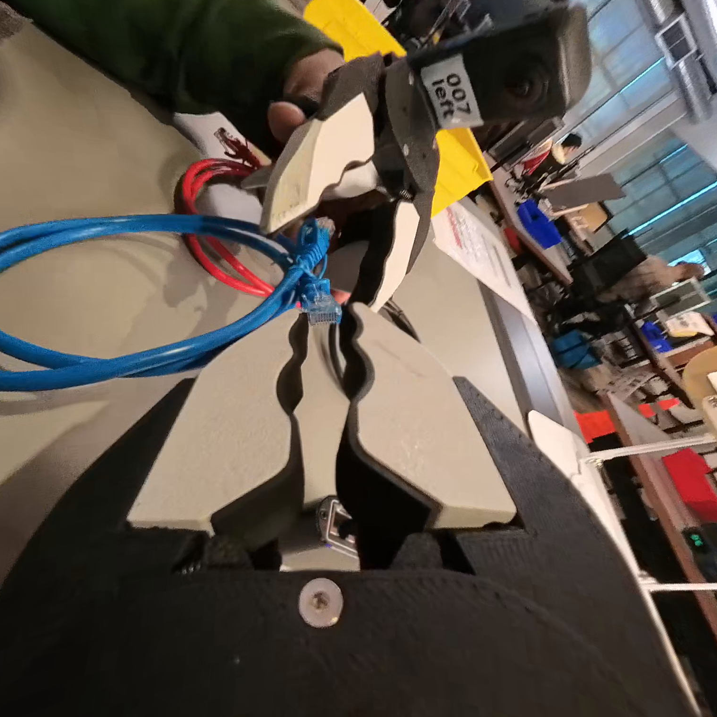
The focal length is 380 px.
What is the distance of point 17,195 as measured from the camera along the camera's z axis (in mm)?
180

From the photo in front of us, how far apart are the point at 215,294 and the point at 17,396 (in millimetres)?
121

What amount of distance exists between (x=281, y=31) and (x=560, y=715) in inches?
13.24

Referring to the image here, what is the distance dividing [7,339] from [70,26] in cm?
25.8

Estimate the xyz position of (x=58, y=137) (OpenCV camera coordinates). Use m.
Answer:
(-0.183, -0.135, 0.210)

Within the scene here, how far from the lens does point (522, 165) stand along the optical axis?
3178 mm

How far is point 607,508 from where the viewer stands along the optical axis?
52.8cm

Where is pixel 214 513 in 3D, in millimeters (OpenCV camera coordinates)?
(-25, 26, 64)

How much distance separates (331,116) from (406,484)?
0.16 meters

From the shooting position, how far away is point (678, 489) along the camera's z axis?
63.86 inches

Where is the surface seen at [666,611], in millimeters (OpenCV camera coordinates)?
(981, 810, 1373)

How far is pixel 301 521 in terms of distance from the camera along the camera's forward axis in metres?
0.17

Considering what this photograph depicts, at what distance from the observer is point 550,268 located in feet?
8.25

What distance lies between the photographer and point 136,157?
0.806 feet

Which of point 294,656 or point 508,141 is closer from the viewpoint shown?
point 294,656

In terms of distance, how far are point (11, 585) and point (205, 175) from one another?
0.29 m

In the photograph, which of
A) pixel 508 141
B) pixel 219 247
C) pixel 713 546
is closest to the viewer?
pixel 219 247

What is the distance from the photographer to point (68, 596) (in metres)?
0.05

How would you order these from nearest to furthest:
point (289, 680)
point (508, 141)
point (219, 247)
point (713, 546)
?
point (289, 680)
point (219, 247)
point (713, 546)
point (508, 141)

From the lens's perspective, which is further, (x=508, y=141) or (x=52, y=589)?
(x=508, y=141)

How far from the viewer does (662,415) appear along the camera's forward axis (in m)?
5.34

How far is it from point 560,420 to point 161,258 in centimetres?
56.0

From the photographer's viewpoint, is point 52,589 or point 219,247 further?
point 219,247
